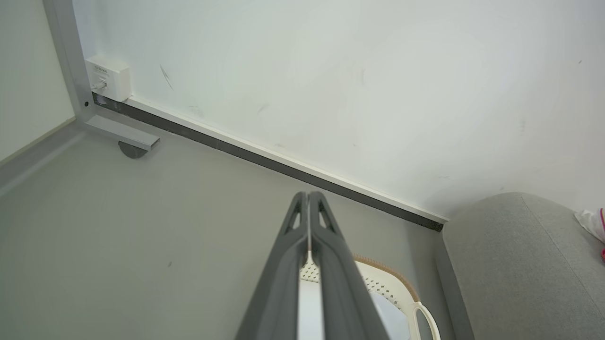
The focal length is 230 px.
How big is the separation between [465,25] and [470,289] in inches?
23.11

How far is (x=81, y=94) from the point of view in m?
0.50

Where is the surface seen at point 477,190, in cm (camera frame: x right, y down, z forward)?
(55.4, 3.2, 71.9)

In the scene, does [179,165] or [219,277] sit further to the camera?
[179,165]

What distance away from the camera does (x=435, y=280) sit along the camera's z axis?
699mm

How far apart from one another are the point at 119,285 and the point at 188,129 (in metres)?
0.46

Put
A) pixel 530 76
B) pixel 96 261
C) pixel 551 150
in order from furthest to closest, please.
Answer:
pixel 551 150 → pixel 530 76 → pixel 96 261

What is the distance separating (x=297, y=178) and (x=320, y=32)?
43.0 cm

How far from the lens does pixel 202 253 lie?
51.3cm

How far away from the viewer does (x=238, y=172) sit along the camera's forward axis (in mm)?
711

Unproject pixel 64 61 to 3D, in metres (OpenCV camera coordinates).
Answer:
(-0.487, -0.243, 0.442)

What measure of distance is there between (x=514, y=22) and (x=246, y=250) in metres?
0.75

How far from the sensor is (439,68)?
0.51m

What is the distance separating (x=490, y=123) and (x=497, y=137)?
5.2 centimetres

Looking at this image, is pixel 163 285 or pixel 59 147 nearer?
pixel 163 285

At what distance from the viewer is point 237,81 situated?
59.7 centimetres

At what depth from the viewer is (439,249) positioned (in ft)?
2.23

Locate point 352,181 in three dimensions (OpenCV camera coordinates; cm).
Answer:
(16.7, 0.5, 76.6)

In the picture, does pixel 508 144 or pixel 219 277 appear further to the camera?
pixel 508 144

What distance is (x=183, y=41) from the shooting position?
0.55 meters

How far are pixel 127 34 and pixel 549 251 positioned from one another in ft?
3.47

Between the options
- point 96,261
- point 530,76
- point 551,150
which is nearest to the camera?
point 96,261

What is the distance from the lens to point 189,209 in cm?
57.3
